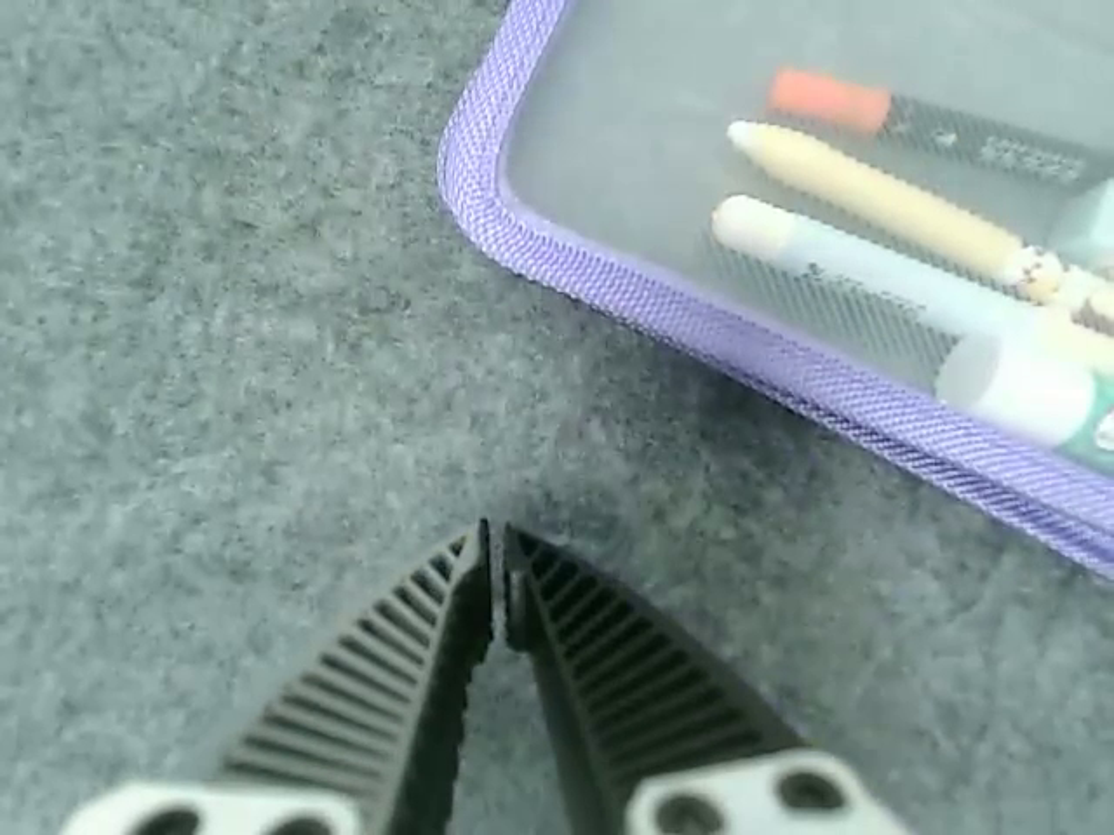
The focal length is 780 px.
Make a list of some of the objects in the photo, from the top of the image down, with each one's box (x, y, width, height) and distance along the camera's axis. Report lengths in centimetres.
- clear purple-trimmed pencil case: [439, 0, 675, 578], 17.4 cm
- black and orange pen: [768, 68, 346, 122], 19.3 cm
- light blue pen: [712, 195, 402, 179], 17.2 cm

